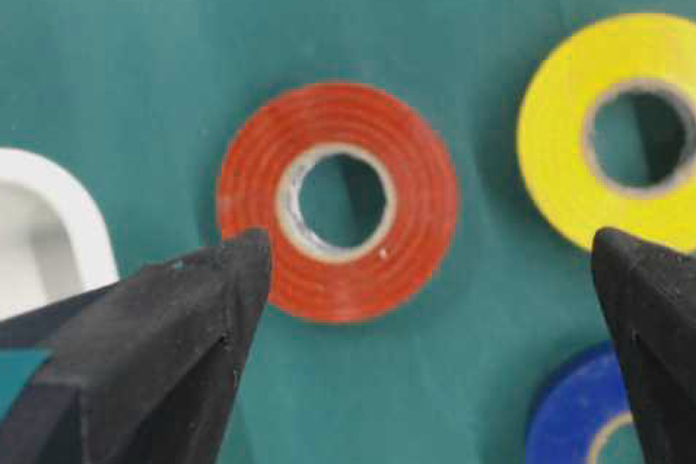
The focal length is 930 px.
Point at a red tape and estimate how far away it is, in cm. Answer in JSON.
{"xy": [317, 288], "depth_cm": 29.3}
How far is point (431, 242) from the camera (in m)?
0.29
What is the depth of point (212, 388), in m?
0.14
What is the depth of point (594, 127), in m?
0.30
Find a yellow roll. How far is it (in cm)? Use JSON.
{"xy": [667, 56], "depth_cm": 28.1}
